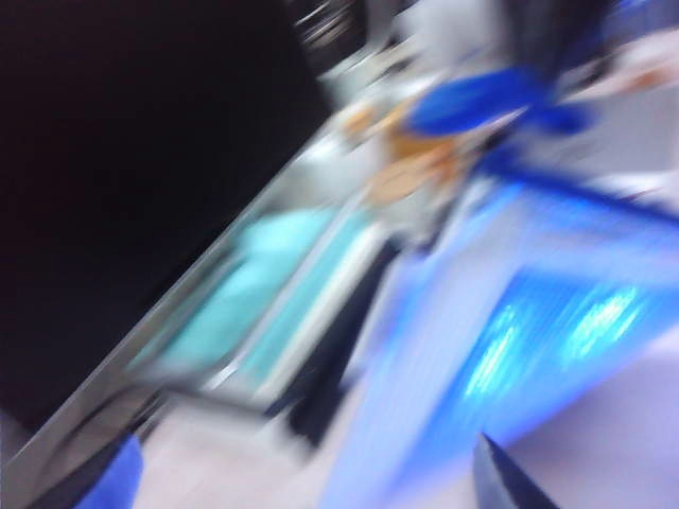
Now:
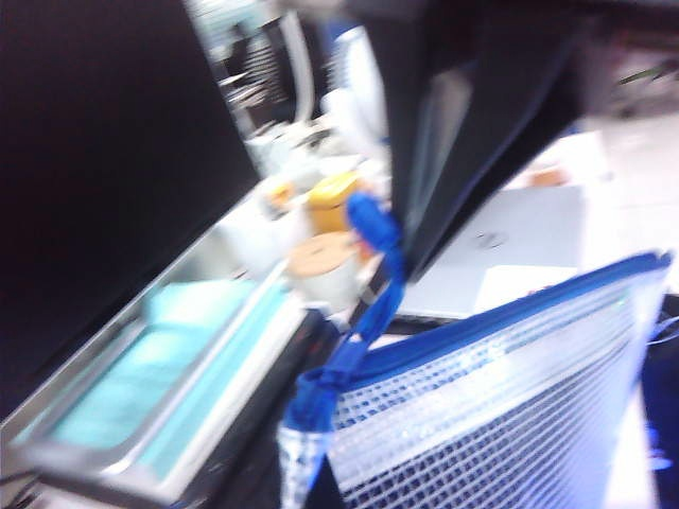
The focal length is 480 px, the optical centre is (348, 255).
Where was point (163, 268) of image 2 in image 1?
[250, 198]
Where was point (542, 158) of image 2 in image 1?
[644, 58]
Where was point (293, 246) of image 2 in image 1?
[371, 175]
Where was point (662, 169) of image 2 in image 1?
out of view
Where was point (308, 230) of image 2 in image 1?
[387, 157]
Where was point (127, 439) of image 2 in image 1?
[232, 349]
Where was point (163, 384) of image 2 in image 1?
[259, 303]
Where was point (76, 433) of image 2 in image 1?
[189, 346]
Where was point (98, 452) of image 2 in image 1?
[208, 360]
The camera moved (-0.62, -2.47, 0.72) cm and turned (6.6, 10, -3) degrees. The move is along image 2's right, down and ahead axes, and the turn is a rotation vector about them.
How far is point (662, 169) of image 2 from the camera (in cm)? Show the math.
In image 1: out of view, so can't triangulate
Estimated depth ≈ 212.8 cm
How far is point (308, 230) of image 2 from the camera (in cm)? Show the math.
In image 1: (387, 157)
Lens distortion: small
Corrected for the turn = (387, 157) rotated by (-6.6, -10, 3) degrees = (307, 214)
Parallax in y = 214 - 230 = -16 px
Pixels from centre = 214 - 255 = -41 px
Depth = (focal length × move down - pixels from centre × move ahead) / parallax = (480 × (-2.47) - (-41) × 0.72) / (-16) = (-1185.6 - (-29.52)) / (-16) = -1156.08 / (-16) = 72.3 cm
